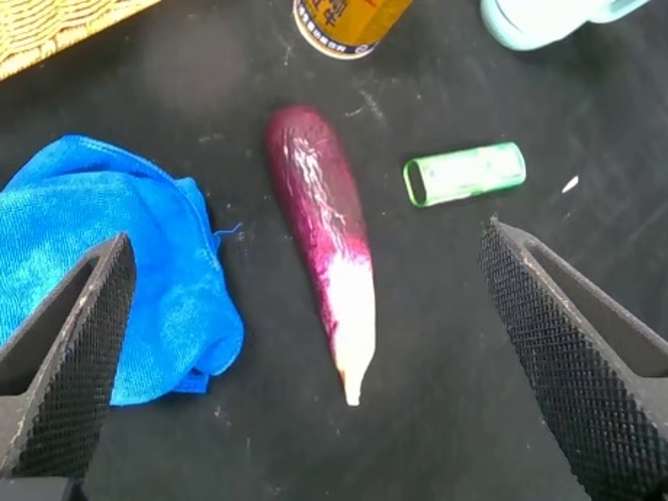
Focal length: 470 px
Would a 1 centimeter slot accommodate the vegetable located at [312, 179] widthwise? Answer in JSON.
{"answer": false}
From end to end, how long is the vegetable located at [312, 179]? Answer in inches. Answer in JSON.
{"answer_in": 5.9}
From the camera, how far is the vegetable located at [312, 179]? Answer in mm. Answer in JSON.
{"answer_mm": 255}
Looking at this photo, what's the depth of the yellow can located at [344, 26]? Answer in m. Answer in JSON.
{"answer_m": 0.290}
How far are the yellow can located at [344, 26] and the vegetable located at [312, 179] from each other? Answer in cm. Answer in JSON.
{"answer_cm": 11.0}
